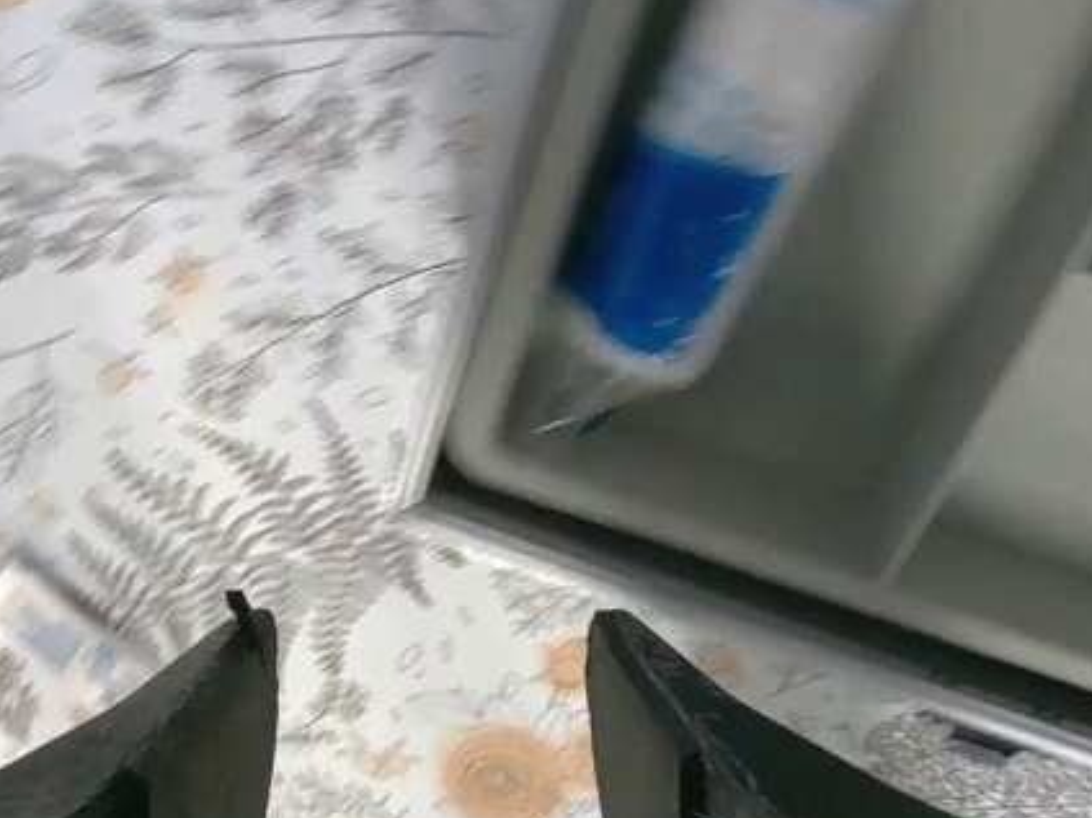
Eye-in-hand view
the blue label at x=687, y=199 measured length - 3.5cm
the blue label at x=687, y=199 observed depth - 18.5cm
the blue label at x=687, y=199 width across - 2.4cm
